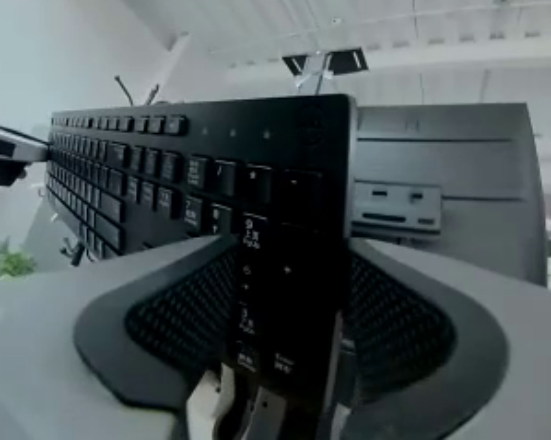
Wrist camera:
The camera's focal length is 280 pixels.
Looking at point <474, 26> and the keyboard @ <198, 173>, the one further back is point <474, 26>.
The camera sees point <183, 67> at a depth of 2.07 m.
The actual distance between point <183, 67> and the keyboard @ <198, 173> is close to 2.43 m.
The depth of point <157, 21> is 1.89 m.
